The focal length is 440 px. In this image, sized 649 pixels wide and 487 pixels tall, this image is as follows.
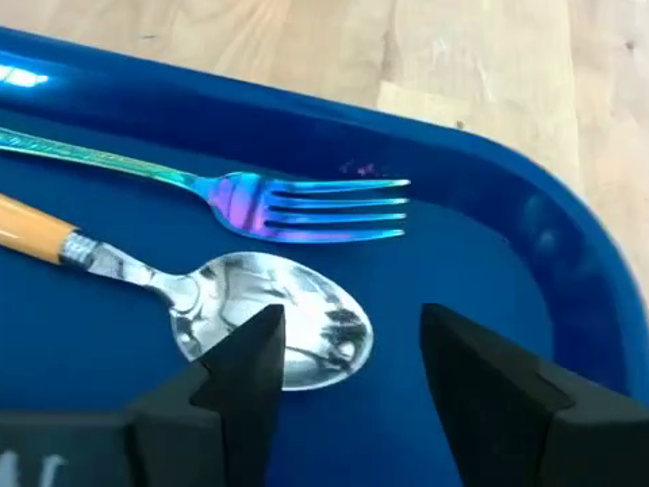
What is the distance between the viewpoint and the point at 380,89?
0.18 meters

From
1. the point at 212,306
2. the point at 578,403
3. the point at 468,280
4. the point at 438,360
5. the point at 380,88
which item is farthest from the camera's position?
the point at 380,88

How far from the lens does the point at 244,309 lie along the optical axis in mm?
130

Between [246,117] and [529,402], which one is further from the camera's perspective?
[246,117]

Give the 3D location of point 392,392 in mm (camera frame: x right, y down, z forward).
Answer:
(21, 46, 137)

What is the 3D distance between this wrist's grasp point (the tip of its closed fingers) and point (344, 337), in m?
0.02

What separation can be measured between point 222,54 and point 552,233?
144 millimetres

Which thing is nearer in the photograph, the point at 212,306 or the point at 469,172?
the point at 212,306

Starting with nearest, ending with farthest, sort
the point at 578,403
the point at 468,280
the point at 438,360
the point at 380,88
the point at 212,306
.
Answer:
the point at 578,403 → the point at 438,360 → the point at 212,306 → the point at 468,280 → the point at 380,88

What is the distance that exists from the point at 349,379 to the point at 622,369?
0.08 m

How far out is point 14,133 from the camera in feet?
0.47

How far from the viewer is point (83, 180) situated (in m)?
0.15

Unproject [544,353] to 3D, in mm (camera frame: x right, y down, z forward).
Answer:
(73, 37, 148)

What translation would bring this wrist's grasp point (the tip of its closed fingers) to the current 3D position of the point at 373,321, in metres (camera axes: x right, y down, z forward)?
(0.010, 0.006, 0.035)

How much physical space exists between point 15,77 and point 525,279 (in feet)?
0.62

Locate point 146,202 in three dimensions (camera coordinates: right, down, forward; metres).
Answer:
(-0.061, -0.014, 0.147)

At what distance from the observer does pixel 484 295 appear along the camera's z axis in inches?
6.09

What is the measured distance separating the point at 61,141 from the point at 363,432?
0.14m

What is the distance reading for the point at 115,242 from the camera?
140mm

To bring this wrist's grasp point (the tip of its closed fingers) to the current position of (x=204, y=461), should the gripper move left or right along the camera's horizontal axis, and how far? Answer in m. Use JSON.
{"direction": "left", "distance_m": 0.020}

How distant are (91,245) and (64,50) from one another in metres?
0.07

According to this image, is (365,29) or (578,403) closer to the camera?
(578,403)

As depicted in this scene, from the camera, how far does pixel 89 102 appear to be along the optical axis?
0.484ft

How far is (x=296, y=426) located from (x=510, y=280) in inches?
3.55

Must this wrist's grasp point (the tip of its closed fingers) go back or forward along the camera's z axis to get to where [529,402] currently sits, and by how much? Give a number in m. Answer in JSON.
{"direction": "back", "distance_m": 0.047}

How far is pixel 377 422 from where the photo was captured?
5.22 inches

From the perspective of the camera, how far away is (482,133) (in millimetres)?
185
